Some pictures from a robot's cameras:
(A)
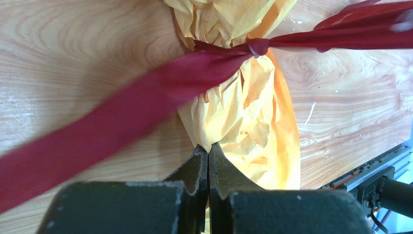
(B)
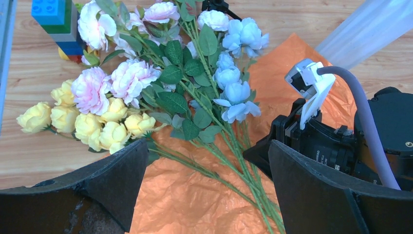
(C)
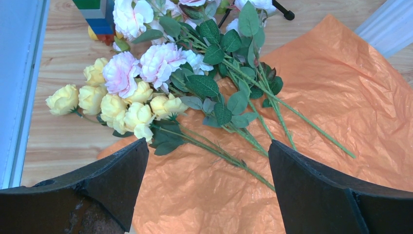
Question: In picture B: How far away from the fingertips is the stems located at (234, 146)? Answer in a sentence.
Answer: Measured at the fingertips, my distance to the stems located at (234, 146) is 228 mm.

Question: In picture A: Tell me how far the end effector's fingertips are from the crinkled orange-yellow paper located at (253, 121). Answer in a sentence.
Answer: Distance from the claw tips to the crinkled orange-yellow paper located at (253, 121) is estimated at 37 mm.

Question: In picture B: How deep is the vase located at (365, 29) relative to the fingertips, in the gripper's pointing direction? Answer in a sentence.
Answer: Depth-wise, along the approach, the vase located at (365, 29) lies in front of the fingers by 246 mm.

